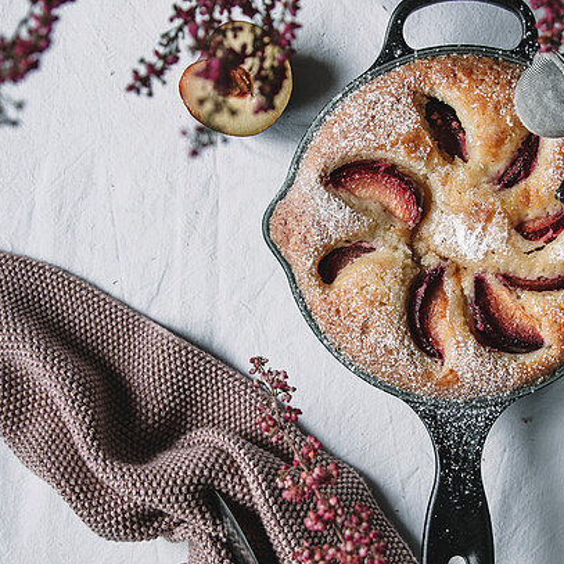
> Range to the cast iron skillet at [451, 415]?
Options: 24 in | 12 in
24 in
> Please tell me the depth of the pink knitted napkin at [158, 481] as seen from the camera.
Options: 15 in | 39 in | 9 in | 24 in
24 in
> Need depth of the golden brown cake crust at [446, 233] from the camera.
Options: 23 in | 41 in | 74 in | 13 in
23 in
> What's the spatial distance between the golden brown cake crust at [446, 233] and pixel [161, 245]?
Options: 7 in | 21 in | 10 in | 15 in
7 in
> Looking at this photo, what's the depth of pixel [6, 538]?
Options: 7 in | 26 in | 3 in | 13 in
26 in
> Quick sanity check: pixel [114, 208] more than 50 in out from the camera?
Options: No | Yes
No
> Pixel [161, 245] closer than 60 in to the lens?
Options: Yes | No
Yes
